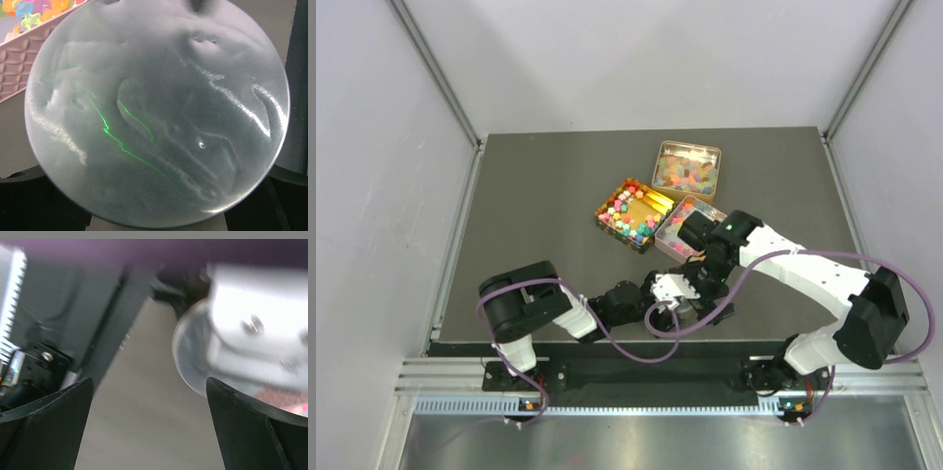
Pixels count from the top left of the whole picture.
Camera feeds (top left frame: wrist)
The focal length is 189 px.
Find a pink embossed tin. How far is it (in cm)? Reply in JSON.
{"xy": [14, 62], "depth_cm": 14.5}
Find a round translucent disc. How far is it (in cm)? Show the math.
Position in the image: (159, 115)
Opposite edges: (24, 114), (289, 114)
Span in the image = 289 - 24 = 265 px
Physical span ≈ 8.3 cm
Depth = focal length · physical span / span in the image = 189 · 8.3 / 265 = 5.9 cm
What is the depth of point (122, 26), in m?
0.066
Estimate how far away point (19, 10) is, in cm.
19.4
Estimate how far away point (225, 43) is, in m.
0.063
